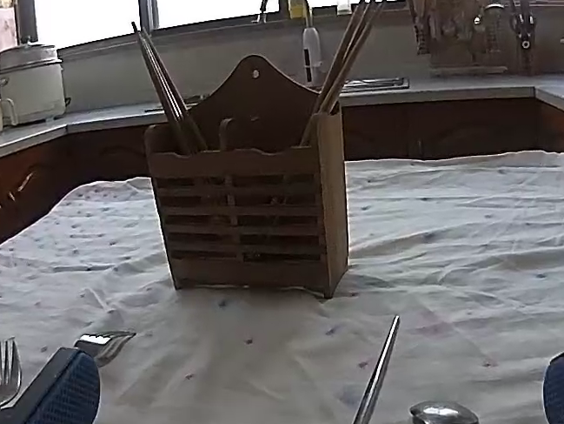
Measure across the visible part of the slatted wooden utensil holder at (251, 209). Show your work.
Physical span ≈ 19.0 cm
Edge pixels: (239, 63), (252, 287)
Span in the image = sqrt((252 - 239)^2 + (287 - 63)^2) = 224 px
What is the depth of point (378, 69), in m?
1.973
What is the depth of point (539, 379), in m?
0.271
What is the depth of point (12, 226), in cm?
132.6
